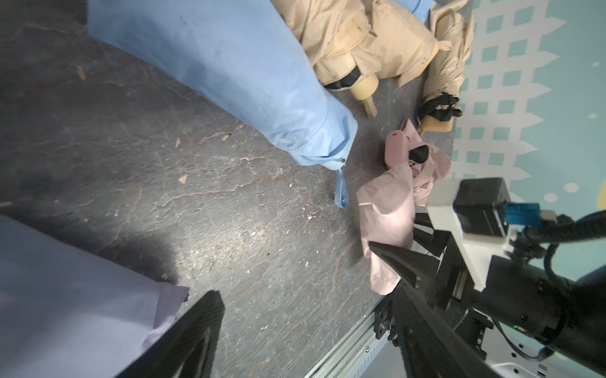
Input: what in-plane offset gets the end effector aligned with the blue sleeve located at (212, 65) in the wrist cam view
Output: 50 mm to the left, then 90 mm up
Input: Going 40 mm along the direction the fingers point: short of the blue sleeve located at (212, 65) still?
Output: Yes
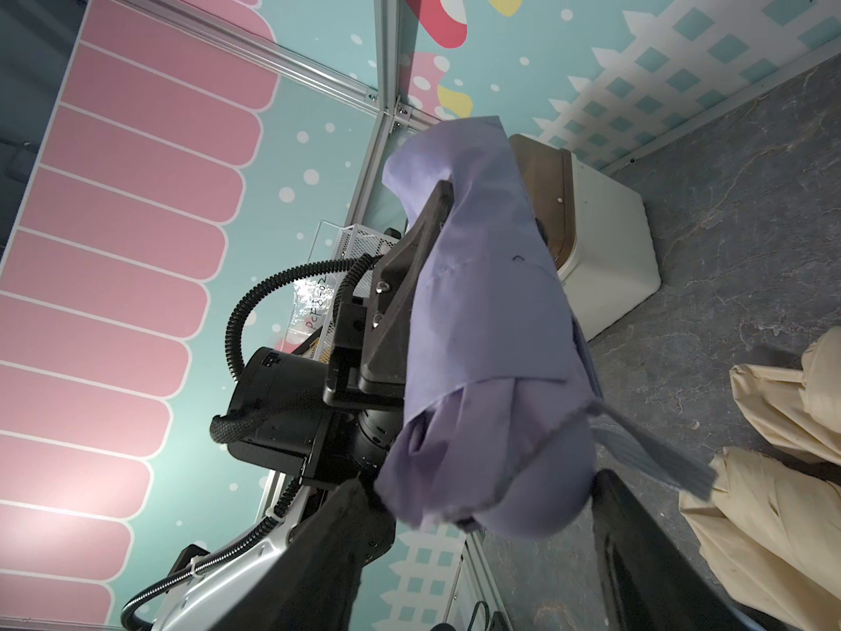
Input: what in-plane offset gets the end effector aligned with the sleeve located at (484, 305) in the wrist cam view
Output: 3 mm to the right, then 41 mm up
